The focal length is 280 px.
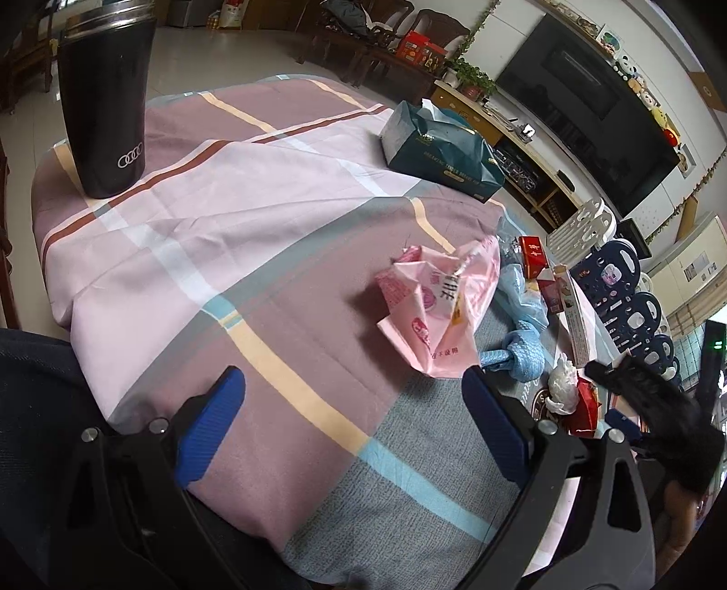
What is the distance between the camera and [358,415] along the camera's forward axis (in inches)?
6.04

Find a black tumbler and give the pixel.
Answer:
(105, 97)

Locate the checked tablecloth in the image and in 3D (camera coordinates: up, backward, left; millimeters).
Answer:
(218, 254), at (25, -154, 89)

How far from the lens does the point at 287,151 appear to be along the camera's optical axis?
0.24 metres

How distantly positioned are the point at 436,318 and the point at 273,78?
0.47 metres

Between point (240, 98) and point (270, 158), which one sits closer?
point (270, 158)

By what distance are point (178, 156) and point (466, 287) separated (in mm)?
262

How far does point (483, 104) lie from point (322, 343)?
246.7 cm

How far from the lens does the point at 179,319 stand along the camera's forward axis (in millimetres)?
130

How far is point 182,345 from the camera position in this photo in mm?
124

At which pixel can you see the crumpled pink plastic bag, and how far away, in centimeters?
[434, 302], 17.2 centimeters

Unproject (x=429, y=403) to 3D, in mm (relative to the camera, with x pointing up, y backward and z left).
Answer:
(-74, -178, -46)

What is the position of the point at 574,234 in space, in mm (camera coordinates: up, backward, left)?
(388, -1422, -1389)

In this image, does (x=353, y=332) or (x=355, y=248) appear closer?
(x=353, y=332)

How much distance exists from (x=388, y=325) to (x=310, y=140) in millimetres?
234

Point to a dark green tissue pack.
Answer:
[439,150]

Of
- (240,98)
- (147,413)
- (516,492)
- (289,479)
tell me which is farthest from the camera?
(240,98)

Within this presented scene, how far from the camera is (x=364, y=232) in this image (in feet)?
0.76

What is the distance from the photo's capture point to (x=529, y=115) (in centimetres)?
170.7

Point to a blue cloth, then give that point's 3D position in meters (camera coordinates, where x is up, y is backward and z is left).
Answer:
(524,356), at (-0.049, -0.194, -0.130)

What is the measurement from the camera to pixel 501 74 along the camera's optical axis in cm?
159.9

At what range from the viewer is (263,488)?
0.11 m
